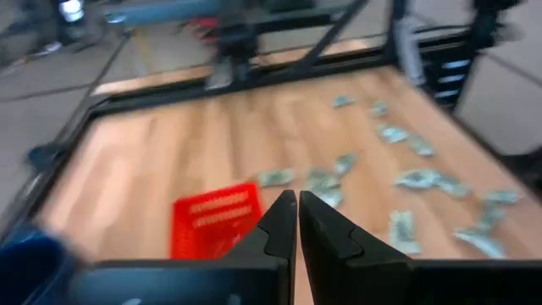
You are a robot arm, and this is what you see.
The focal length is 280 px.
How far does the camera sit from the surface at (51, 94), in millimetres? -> Close to 2526 mm.
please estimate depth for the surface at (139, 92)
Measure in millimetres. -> About 634 mm from the camera.
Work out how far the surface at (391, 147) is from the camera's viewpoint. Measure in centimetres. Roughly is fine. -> Approximately 44 cm.
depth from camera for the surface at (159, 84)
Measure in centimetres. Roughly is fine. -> Maybe 65 cm.
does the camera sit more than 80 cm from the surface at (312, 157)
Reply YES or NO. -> NO
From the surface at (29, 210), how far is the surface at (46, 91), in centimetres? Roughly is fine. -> They're about 286 cm apart.
